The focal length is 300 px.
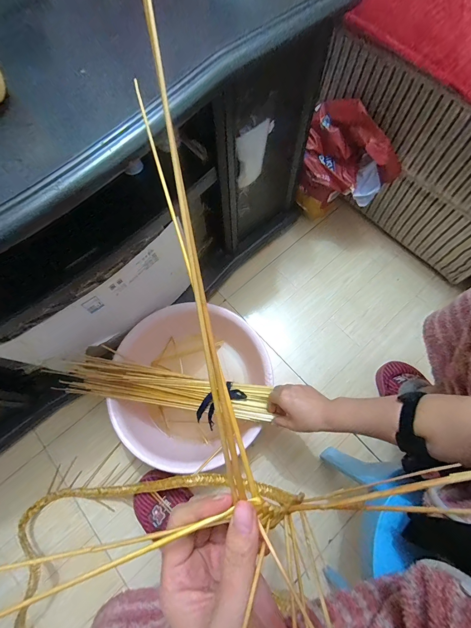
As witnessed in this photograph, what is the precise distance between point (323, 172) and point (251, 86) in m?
0.33

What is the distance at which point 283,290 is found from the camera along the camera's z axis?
0.87 metres

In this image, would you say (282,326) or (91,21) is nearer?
(91,21)

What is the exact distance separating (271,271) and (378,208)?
0.35 meters

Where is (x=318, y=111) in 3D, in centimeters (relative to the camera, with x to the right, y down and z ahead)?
(19.8, -48.3, 70.9)

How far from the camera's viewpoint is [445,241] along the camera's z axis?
753mm

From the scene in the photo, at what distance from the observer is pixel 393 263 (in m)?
0.87

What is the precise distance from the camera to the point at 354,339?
32.18 inches

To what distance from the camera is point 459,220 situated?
0.68 meters

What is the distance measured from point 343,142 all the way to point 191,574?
82.4 cm

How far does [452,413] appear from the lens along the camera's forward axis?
13.65 inches

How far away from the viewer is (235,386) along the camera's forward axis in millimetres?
613

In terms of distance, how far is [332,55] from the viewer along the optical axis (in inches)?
26.72

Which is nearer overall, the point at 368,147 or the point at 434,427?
the point at 434,427

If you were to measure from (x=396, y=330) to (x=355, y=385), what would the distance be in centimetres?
19.9

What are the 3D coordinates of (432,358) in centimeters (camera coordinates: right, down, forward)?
(38.1, 8.5, 57.5)

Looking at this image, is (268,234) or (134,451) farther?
(268,234)

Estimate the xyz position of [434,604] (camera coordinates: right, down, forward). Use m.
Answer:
(0.189, 0.276, 0.283)

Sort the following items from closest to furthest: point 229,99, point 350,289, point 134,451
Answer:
1. point 229,99
2. point 134,451
3. point 350,289

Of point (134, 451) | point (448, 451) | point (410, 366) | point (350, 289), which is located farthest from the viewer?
point (350, 289)

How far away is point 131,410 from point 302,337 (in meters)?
0.47

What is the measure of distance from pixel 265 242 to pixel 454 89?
49.4cm

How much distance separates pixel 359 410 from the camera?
17.65 inches
